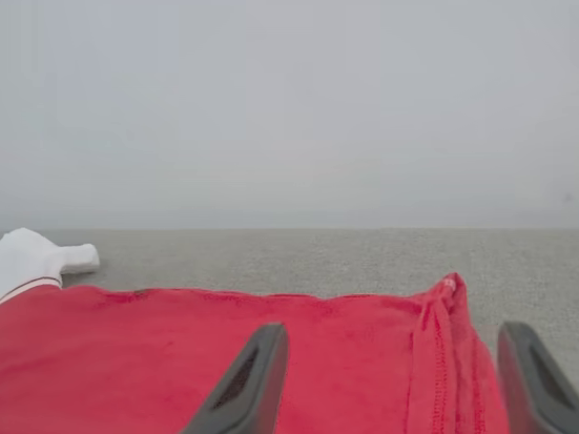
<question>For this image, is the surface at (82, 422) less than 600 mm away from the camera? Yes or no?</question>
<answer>yes</answer>
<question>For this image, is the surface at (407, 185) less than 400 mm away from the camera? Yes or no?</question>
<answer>no</answer>
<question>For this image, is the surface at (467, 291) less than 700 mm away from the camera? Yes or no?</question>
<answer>yes</answer>
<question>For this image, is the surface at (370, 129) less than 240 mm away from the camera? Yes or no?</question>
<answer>no</answer>
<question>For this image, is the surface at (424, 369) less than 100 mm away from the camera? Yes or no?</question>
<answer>no</answer>
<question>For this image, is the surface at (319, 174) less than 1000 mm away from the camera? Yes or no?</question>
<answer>yes</answer>
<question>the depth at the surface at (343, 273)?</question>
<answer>~351 mm</answer>
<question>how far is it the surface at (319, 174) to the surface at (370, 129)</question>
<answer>~79 mm</answer>
